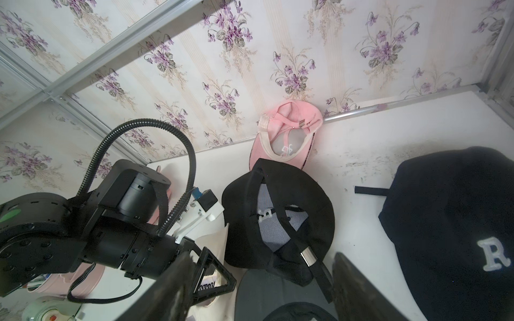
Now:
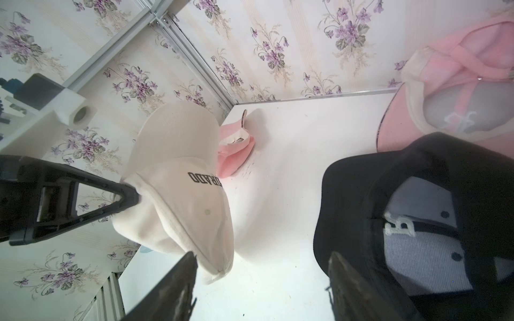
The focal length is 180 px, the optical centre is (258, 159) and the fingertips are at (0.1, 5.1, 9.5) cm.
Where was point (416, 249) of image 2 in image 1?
[274, 223]
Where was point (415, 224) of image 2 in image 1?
[271, 210]
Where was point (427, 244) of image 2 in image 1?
[277, 219]
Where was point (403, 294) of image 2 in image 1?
[270, 252]
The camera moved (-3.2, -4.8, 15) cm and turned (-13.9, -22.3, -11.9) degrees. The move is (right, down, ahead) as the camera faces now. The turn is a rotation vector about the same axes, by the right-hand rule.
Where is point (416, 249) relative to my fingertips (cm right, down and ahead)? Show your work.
Match in image 1: (274, 223)
Lens distortion: small
With the camera's turn undone = (274, 223) rotated by (13.9, 22.3, 11.9) degrees = (337, 190)
Parallax in x = 337 - 416 = -79 px
Pixels from centre = 337 - 258 = 79 px
Depth = (focal length * move right - pixels from centre * move ahead) / parallax = (180 * (-3.2) - 79 * 15) / (-79) = (-576 - 1185) / (-79) = -1761 / (-79) = 22.3 cm
Right of the camera: about 19.6 cm
Down from the camera: about 10.4 cm
Offset = (right, down, depth) - fingertips = (19.6, 10.4, 22.3) - (0.1, 5.1, 9.5) = (19.5, 5.3, 12.8) cm
Between the fingers? no
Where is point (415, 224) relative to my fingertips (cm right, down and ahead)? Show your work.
Match in image 1: (271, 210)
Lens distortion: small
With the camera's turn undone = (271, 210) rotated by (13.9, 22.3, 11.9) degrees = (338, 177)
Parallax in x = 338 - 415 = -77 px
Pixels from centre = 338 - 258 = 80 px
Depth = (focal length * move right - pixels from centre * move ahead) / parallax = (180 * (-3.2) - 80 * 15) / (-77) = (-576 - 1200) / (-77) = -1776 / (-77) = 23.1 cm
Right of the camera: about 20.1 cm
Down from the camera: about 7.8 cm
Offset = (right, down, depth) - fingertips = (20.1, 7.8, 23.1) - (0.1, 5.1, 9.5) = (20.0, 2.7, 13.6) cm
Between the fingers? no
